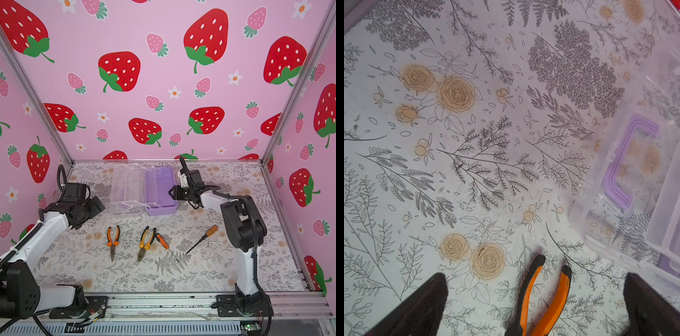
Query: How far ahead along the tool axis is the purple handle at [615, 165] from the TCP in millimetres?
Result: 187
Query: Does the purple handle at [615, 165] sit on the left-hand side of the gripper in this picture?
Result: No
